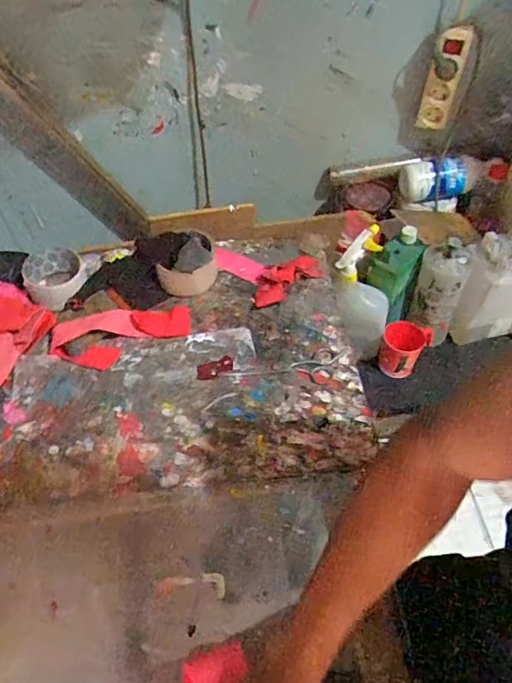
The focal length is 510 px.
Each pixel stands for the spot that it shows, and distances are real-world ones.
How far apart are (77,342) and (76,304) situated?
59mm

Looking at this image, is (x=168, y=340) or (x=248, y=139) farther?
(x=248, y=139)

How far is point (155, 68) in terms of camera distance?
2.846 ft

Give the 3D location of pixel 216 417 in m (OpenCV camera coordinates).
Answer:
(-0.047, 0.089, 0.599)

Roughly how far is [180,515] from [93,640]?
5.28 inches

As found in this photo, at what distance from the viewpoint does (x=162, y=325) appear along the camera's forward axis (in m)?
0.684

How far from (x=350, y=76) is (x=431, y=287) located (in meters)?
0.377

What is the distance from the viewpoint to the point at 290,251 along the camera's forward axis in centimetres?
76.4

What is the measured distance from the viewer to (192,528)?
0.527m

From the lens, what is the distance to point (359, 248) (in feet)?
2.636

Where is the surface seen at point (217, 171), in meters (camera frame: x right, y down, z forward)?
(-0.081, -0.353, 1.055)

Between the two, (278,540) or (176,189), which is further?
(176,189)

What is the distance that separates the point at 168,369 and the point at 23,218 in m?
0.636

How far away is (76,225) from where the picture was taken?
107.7 centimetres

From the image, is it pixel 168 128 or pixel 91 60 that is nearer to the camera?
pixel 91 60

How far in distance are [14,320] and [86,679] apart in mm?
426

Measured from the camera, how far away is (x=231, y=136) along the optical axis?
0.963 m

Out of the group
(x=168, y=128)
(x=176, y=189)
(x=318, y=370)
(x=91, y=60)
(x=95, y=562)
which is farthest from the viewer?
(x=176, y=189)

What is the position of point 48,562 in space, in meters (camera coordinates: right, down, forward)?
(-0.208, 0.222, 0.509)

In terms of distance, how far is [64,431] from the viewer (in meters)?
0.602

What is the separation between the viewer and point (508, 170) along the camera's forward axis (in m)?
0.900

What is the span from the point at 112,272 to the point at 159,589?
460 mm

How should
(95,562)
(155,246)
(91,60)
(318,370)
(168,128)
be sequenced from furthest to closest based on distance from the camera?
(168,128) > (91,60) > (155,246) > (318,370) > (95,562)
